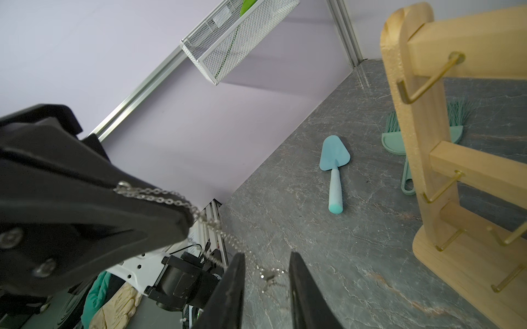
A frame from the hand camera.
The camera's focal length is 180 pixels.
- remaining TCP advance to the green brush at (460, 107): 275 mm
- fingertip plane to the teal trowel at (335, 156): 333 mm
- Wrist camera up/down from the tool axis toward the green brush at (460, 107): up
- the green brush at (460, 107) left/right from fingers: 349 mm right
- side shift to align with the teal trowel at (335, 156): 165 mm right
